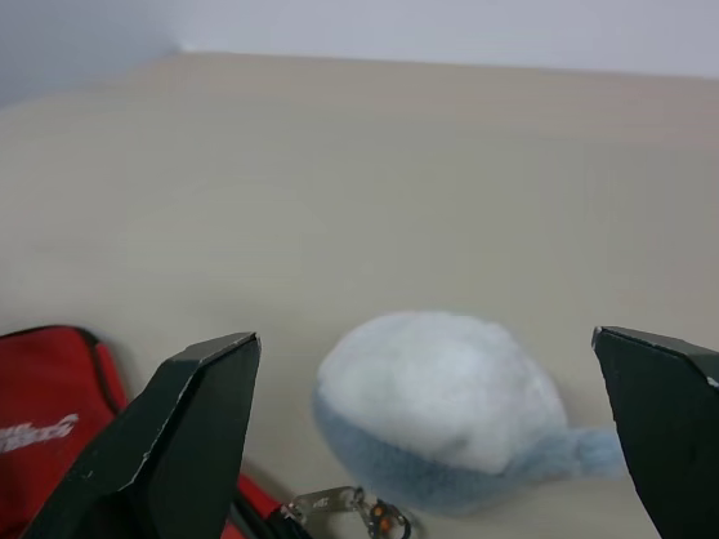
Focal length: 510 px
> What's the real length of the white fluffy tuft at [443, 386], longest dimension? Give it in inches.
The longest measurement of the white fluffy tuft at [443, 386] is around 2.9 in.
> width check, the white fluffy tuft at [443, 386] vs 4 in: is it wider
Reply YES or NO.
NO
